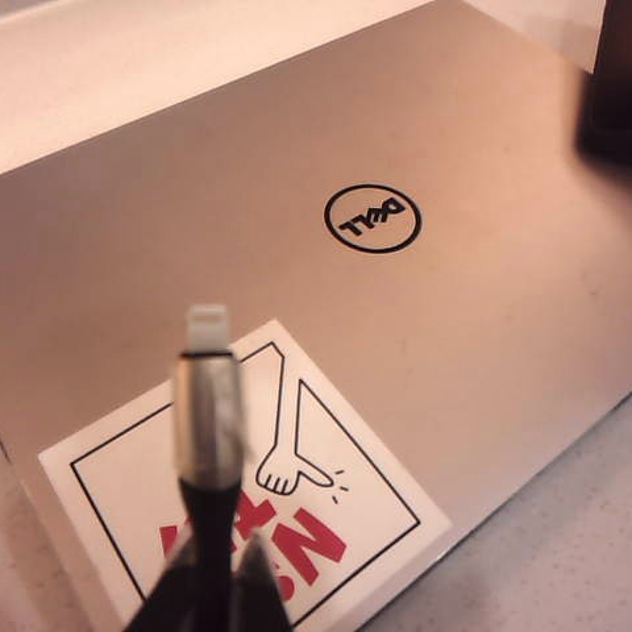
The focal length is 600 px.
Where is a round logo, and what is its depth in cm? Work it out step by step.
Position in the image: (371, 217)
Edges: (325, 218), (420, 218)
Apparent span = 420 - 325 = 95 px
Actual span ≈ 4.0 cm
Distance from the camera = focal length × actual span / apparent span = 600 × 4.0 / 95 = 25.3 cm
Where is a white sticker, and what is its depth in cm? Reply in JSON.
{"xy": [342, 516], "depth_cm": 17.7}
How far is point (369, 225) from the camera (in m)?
0.247
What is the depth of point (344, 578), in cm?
16.7
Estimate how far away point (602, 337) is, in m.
0.216
